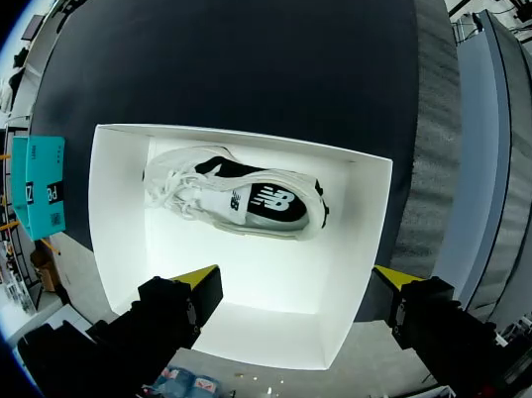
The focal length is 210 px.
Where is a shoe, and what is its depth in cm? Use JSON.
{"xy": [203, 184], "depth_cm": 24.3}
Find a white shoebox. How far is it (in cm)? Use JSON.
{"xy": [284, 314], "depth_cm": 35.0}
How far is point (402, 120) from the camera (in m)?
0.323
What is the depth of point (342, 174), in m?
0.330
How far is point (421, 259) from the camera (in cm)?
35.9
